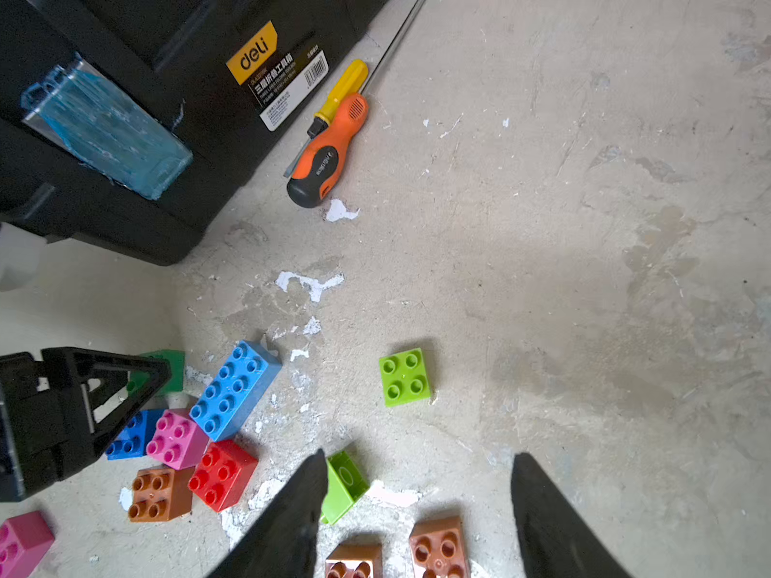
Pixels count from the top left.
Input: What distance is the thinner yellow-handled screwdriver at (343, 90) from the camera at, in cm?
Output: 31 cm.
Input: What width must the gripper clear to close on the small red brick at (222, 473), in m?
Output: About 0.04 m.
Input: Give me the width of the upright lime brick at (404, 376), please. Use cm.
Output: 3 cm or so.
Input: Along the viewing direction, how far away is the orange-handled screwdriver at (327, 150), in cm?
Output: Its depth is about 27 cm.
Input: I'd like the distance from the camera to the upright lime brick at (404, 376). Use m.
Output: The upright lime brick at (404, 376) sits about 0.23 m away.
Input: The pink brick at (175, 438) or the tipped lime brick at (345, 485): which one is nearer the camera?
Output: The tipped lime brick, I think.
